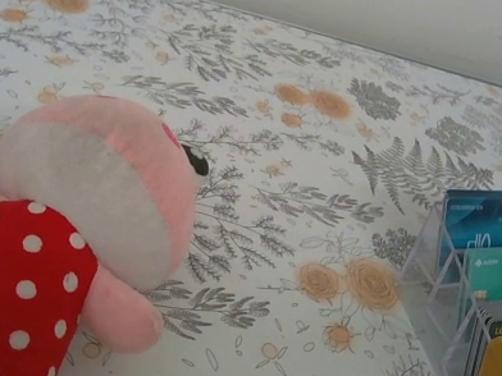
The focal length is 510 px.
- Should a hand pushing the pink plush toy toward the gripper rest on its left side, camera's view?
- Yes
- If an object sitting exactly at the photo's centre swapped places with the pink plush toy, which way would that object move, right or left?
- Left
